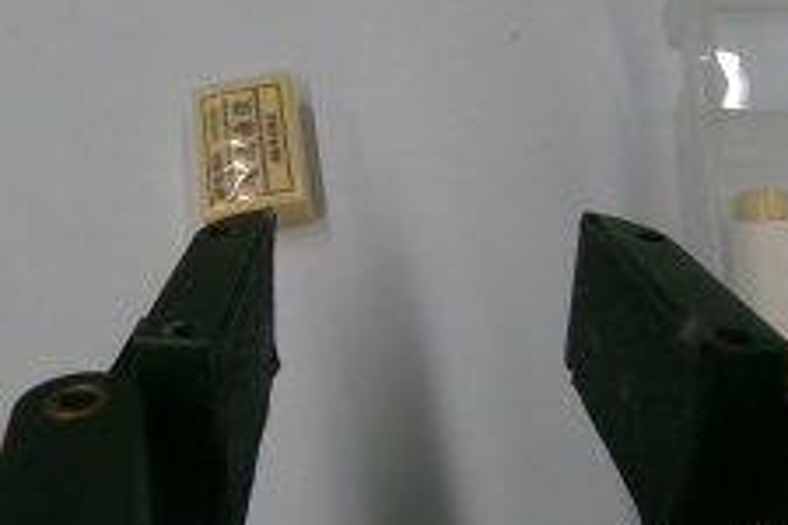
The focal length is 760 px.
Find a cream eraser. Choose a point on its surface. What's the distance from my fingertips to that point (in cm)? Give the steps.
Where the fingertips would meet: at (409, 257), depth ≈ 11.2 cm
Cream eraser: at (250, 131), depth ≈ 16.5 cm
Ahead = object depth - fingertip depth = 16.5 - 11.2 = 5.3 cm
Right of the fingertips ≈ -3.0 cm
Down from the fingertips ≈ -2.4 cm
Straight-line distance = √(ahead² + right² + down²) = √(5.3² + (-3.0)² + (-2.4)²) = 6.5 cm
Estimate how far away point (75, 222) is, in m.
0.18
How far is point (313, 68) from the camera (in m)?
0.19
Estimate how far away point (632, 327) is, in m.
0.08
